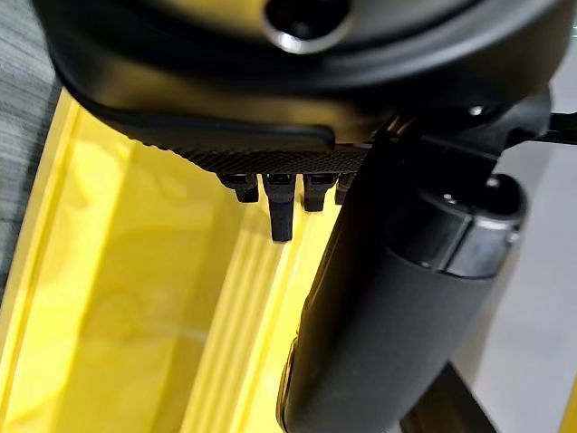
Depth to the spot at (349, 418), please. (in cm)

8.7 cm.

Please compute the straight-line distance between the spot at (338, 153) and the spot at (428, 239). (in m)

0.038 m.

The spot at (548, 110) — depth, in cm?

5.9 cm.

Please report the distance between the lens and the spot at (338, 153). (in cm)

8.5 cm.

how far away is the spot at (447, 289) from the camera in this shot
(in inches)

2.6 in.

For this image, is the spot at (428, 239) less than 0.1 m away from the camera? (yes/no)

Yes.

